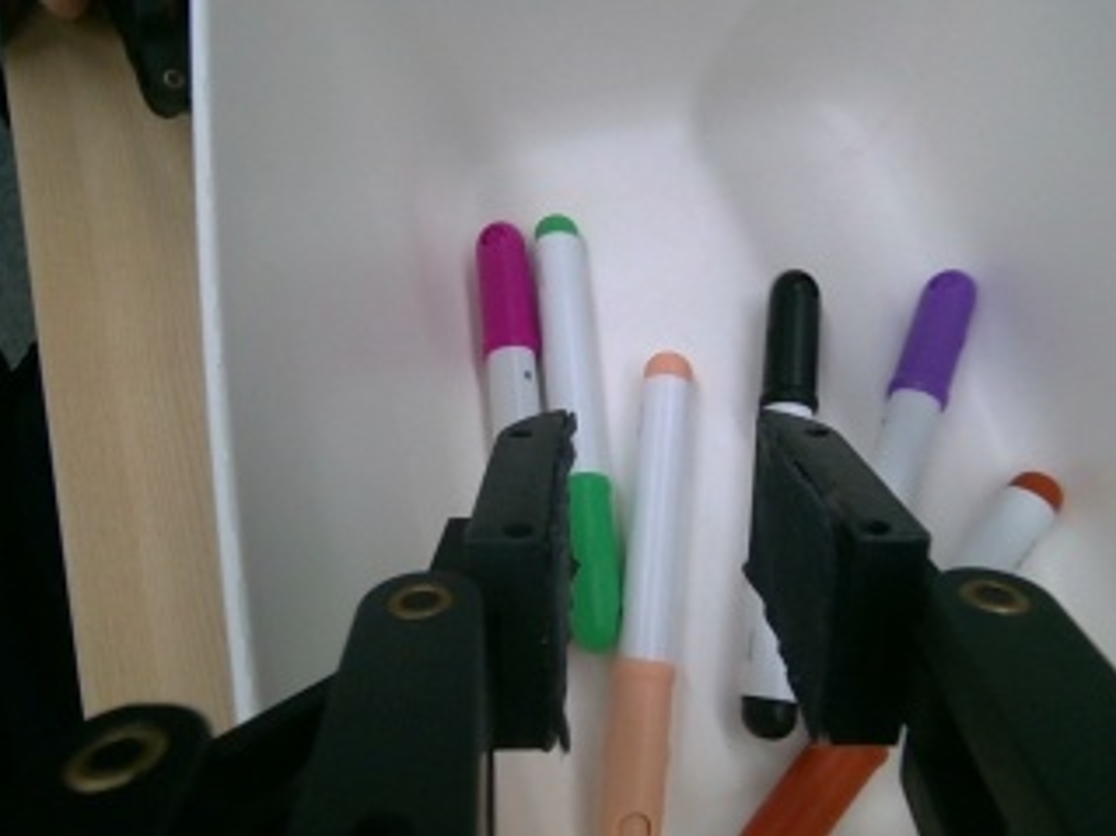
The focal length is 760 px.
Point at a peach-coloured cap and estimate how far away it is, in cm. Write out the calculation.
Pixel: (634, 771)
Opposite edges: (606, 747), (665, 751)
Size in the image = √((665 - 606)² + (751 - 747)²) = 59 px
True size ≈ 1.5 cm
Depth = focal length × true size / size in the image = 760 × 1.5 / 59 = 19.3 cm
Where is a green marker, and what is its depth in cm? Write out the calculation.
Pixel: (561, 274)
Opposite edges: (554, 215), (603, 649)
Size in the image = √((603 - 554)² + (649 - 215)²) = 437 px
True size ≈ 13.8 cm
Depth = focal length × true size / size in the image = 760 × 13.8 / 437 = 24.0 cm
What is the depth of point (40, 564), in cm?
28.1
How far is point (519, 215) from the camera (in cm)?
25.6
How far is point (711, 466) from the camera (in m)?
0.229
